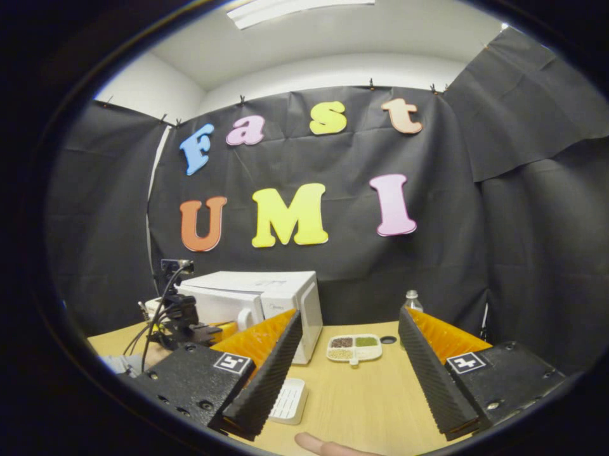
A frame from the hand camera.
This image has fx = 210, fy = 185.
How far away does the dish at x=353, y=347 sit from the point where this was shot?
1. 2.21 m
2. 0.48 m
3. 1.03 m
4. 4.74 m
2. 0.48 m
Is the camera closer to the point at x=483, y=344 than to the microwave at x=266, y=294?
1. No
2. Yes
2. Yes
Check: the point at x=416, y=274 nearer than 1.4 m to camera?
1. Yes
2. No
1. Yes
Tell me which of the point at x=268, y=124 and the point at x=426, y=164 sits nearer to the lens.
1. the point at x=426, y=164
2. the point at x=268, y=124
1. the point at x=426, y=164
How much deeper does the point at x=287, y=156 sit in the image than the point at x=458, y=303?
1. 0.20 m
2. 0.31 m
2. 0.31 m
